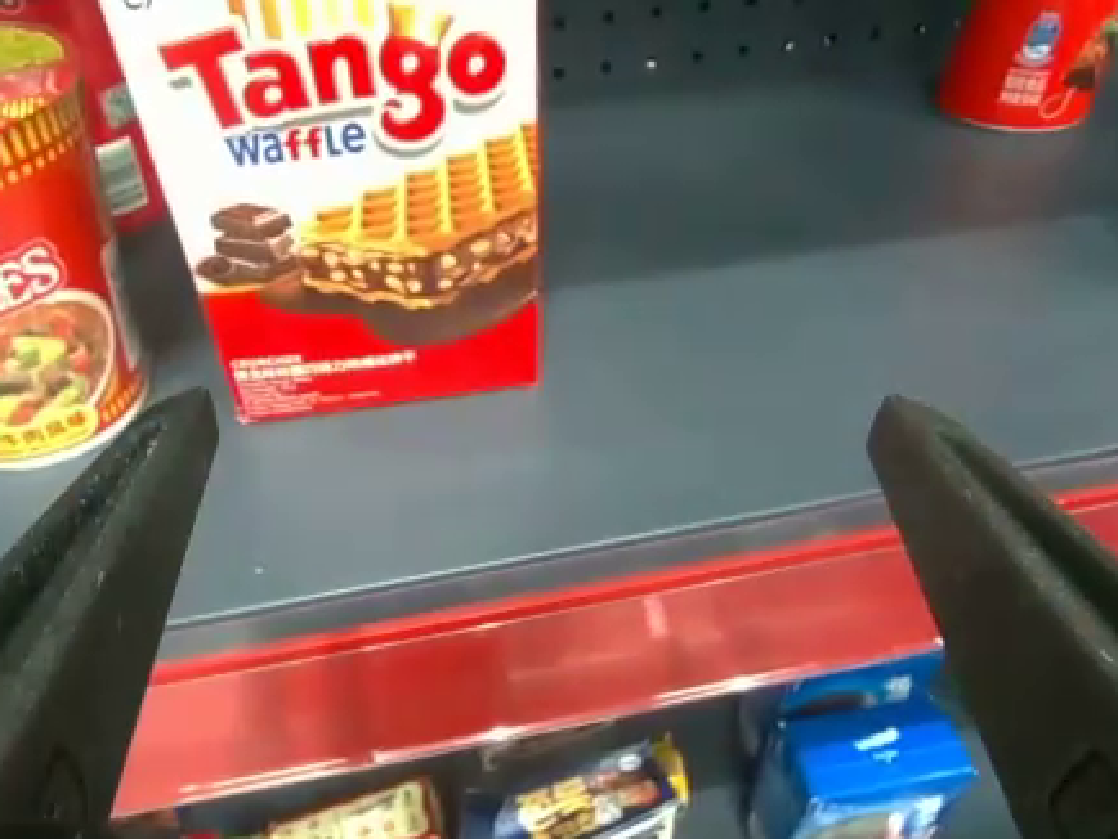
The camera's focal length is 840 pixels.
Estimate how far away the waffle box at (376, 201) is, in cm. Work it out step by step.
Actual span ≈ 9.6 cm
Opposite edges: (174, 208), (538, 197)
Span in the image = sqrt((538 - 174)^2 + (208 - 197)^2) = 364 px
Distance = focal length * actual span / span in the image = 840 * 9.6 / 364 = 22.2 cm
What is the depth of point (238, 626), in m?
0.21
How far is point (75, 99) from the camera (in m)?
0.21
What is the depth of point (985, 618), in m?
0.10
